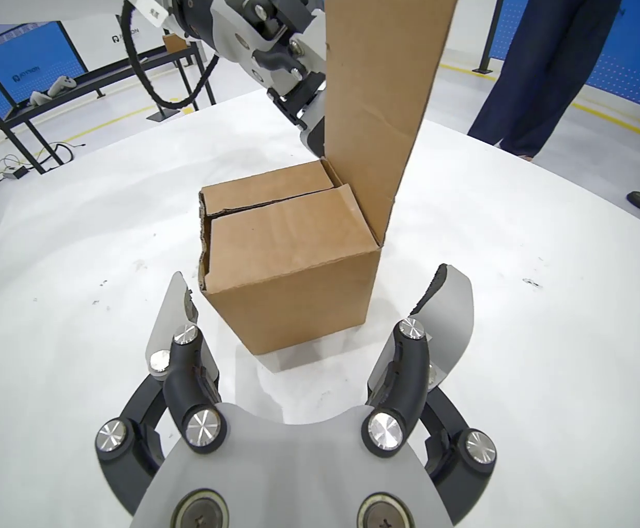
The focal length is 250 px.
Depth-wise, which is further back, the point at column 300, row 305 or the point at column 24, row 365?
point at column 24, row 365
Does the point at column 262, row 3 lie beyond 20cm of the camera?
No
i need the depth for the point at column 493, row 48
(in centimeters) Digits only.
215.8
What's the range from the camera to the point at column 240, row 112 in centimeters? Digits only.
42.3
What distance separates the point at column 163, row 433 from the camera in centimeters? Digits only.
13.6
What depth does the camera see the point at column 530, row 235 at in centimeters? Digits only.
21.2
